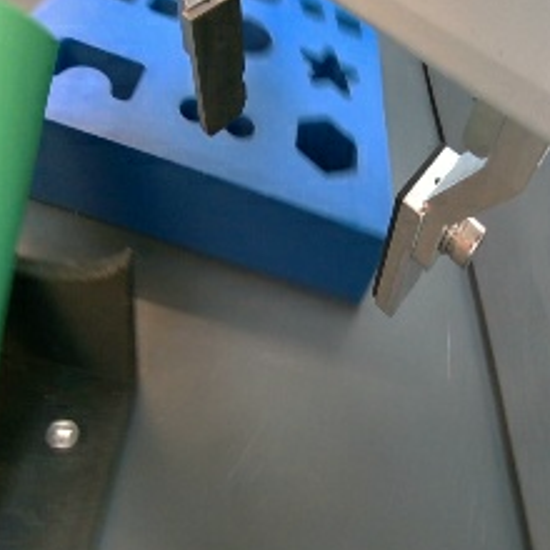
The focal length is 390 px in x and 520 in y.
Need the camera-distance difference: point 451,428 minus point 83,338. Spell it out.
Answer:
Six centimetres.
How much is the distance from point 311,503 to point 83,338? Spell it out.
Answer:
Twelve centimetres.
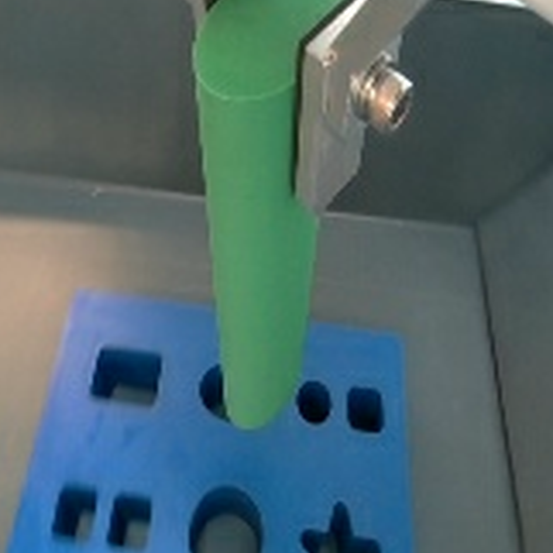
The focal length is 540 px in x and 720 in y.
Need the camera-distance difference: point 365,276 minus point 231,365. Spell it out.
Answer:
Twenty-four centimetres.
How much is the distance from point 479,269 to point 25,101? Spell it out.
Answer:
Thirty-nine centimetres.
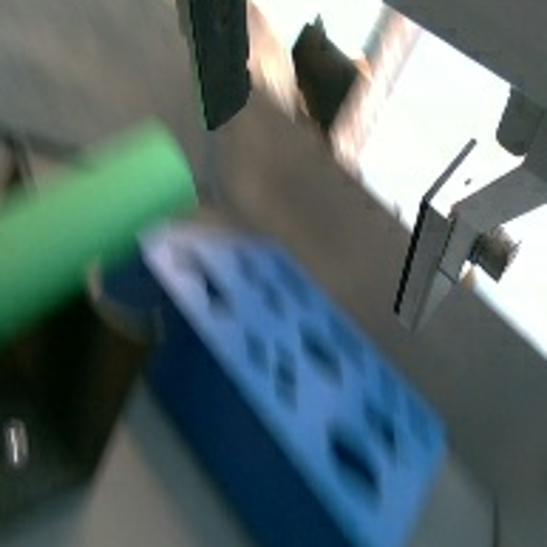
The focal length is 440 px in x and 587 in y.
Need the camera-distance difference: point 542,262 minus point 401,333. Spell it out.
Answer:
Forty-seven centimetres.
How much is the distance from point 230,327 to point 38,355? Spell it out.
Answer:
Twelve centimetres.
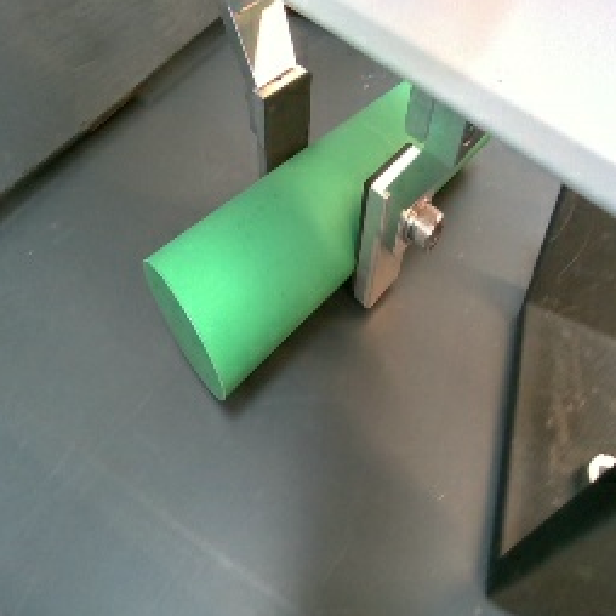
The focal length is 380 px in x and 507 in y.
How much is the distance from point 134,398 to point 583,437? Spell it out.
Answer:
Fourteen centimetres.
